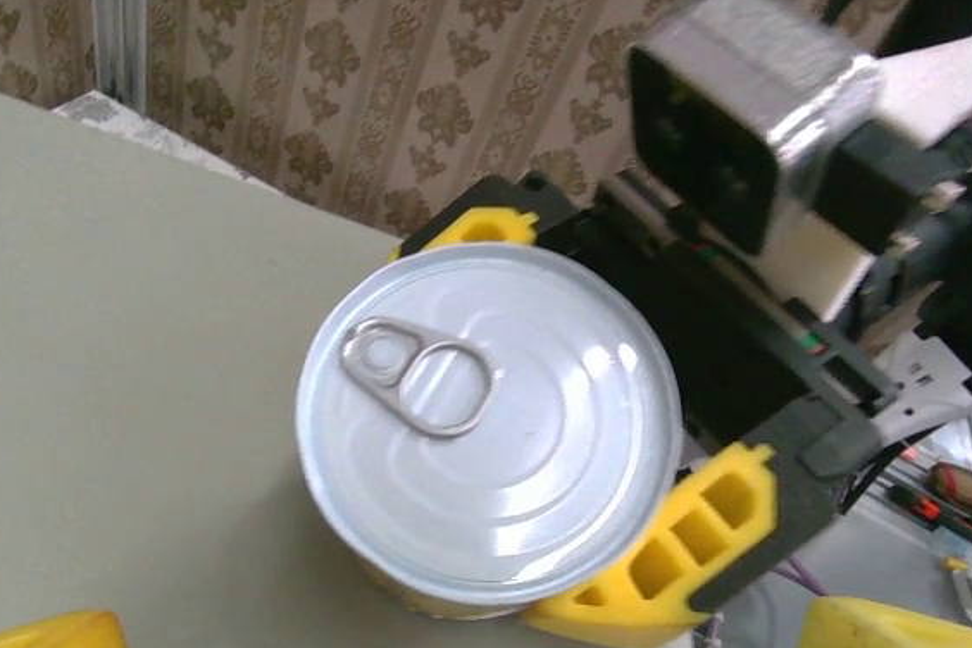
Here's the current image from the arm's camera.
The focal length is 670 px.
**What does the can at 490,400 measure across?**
Probably around 75 mm.

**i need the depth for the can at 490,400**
It's roughly 127 mm from the lens.

